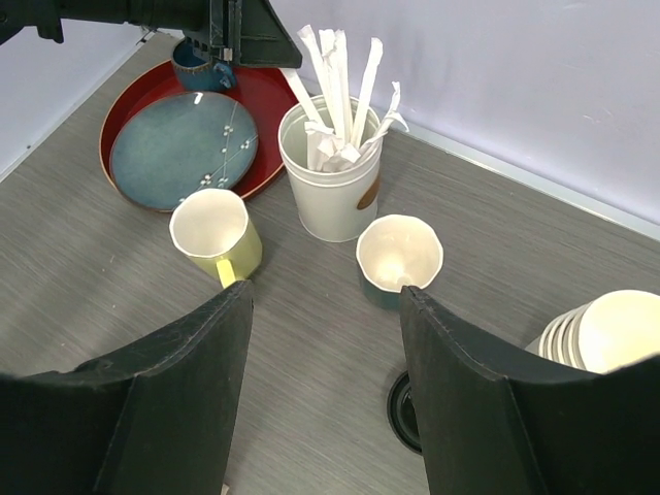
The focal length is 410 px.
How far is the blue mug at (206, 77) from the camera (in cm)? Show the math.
Physical size ~ 9.4 cm
Endpoints: (171, 57), (227, 89)
Apparent size = sqrt((227 - 171)**2 + (89 - 57)**2) = 64 px
Distance = focal length * physical size / apparent size = 410 * 9.4 / 64 = 60.2 cm
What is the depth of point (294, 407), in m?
0.45
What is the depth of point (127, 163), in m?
0.57
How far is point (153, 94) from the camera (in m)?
0.65
